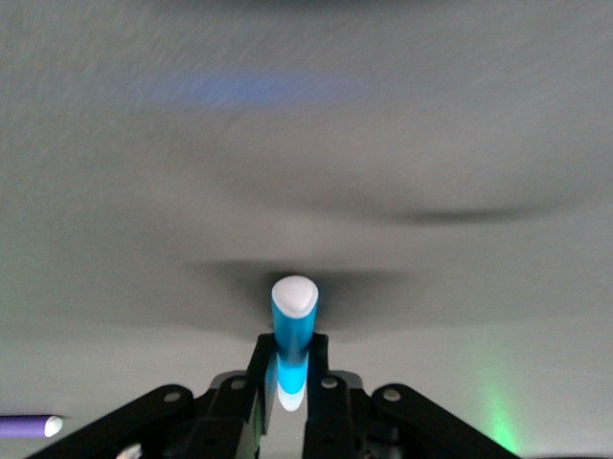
distance camera to point (328, 105): 7.2 cm.
distance camera to point (576, 286): 12.4 cm.
distance camera to the blue marker at pixel (292, 325): 12.5 cm.
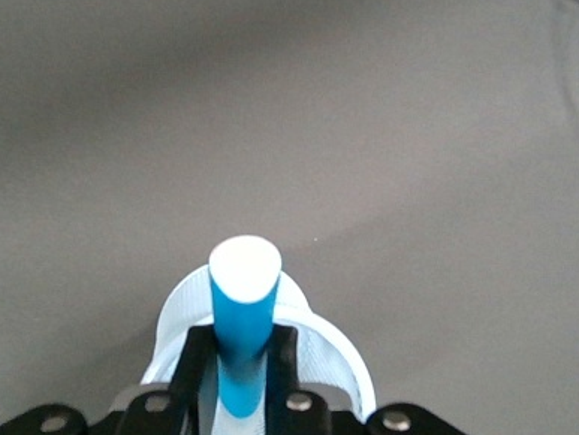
distance camera to the blue marker at pixel (243, 308): 12.6 cm.
distance camera to the pale blue cup at pixel (337, 353): 21.6 cm.
distance camera to point (202, 398): 13.9 cm.
